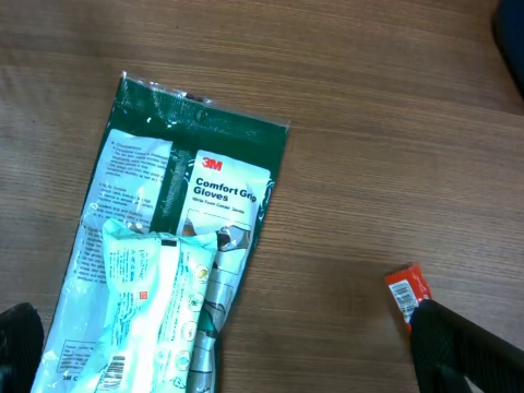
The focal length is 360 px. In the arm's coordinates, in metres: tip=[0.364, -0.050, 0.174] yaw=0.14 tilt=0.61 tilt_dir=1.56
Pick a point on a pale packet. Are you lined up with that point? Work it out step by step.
Pale packet: pixel (150, 317)
Going straight down, the gripper lands at: (200, 277)
Error right in the image: about -0.033 m
Error up in the image: about -0.026 m
Image right, in the arm's axes = (cos(yaw), sin(yaw)) = (cos(0.14), sin(0.14)) = (0.990, 0.140)
Image up, in the arm's axes = (-sin(yaw), cos(yaw)) = (-0.140, 0.990)
Move = error right * image right + error up * image up = -0.033 * (0.990, 0.140) + (-0.026) * (-0.140, 0.990) = (-0.029, -0.030) m
New position = tip + move = (0.364, -0.050) + (-0.029, -0.030) = (0.335, -0.080) m
Distance to move = sqrt((-0.029)^2 + (-0.030)^2) = 0.042 m
Lined up (within 0.02 m)? 0.042 >= 0.02, so no
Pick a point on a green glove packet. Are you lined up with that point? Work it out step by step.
Green glove packet: pixel (188, 207)
Going straight down, the gripper lands at: (200, 277)
Error right in the image: about -0.010 m
Error up in the image: about 0.050 m
Image right, in the arm's axes = (cos(yaw), sin(yaw)) = (cos(0.14), sin(0.14)) = (0.990, 0.140)
Image up, in the arm's axes = (-sin(yaw), cos(yaw)) = (-0.140, 0.990)
Move = error right * image right + error up * image up = -0.010 * (0.990, 0.140) + 0.050 * (-0.140, 0.990) = (-0.017, 0.048) m
New position = tip + move = (0.364, -0.050) + (-0.017, 0.048) = (0.347, -0.002) m
Distance to move = sqrt((-0.017)^2 + 0.048^2) = 0.051 m
Lined up (within 0.02 m)? 0.051 >= 0.02, so no
